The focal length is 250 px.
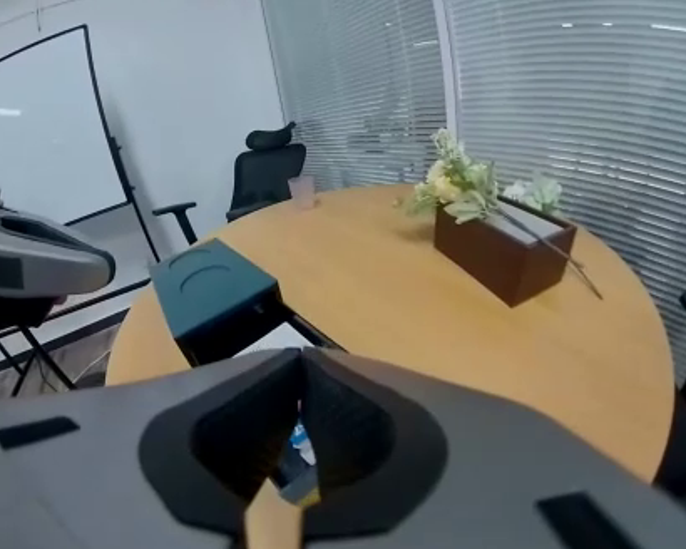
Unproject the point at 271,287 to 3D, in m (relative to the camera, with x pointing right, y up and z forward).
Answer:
(-0.094, -0.019, 0.331)

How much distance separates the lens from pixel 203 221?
1444 mm

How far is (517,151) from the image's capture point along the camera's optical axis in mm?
606

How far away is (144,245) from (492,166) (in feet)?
5.84

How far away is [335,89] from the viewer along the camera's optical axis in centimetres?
96.3

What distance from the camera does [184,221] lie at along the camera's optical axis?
1128 millimetres

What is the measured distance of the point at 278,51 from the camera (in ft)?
3.51

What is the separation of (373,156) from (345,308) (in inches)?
33.73

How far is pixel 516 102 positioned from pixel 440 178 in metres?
0.44

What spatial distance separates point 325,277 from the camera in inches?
17.63

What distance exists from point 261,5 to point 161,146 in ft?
3.59

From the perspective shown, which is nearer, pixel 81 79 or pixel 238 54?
pixel 81 79

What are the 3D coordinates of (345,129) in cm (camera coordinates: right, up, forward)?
(2.9, 66.7, 105.2)

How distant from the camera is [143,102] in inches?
36.35

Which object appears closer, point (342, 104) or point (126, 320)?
point (126, 320)

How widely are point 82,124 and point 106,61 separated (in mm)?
561

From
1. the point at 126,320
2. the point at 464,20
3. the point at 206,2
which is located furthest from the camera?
the point at 206,2

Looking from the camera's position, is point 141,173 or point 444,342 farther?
point 141,173

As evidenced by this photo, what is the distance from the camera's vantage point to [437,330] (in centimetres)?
32.9

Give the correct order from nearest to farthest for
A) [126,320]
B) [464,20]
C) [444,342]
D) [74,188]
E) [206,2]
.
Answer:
[444,342]
[126,320]
[464,20]
[74,188]
[206,2]

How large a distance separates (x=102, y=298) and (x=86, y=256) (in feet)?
4.80

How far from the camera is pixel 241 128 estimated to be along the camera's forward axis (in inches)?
51.52

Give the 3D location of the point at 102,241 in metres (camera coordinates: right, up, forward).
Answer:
(-1.457, 0.134, 1.123)
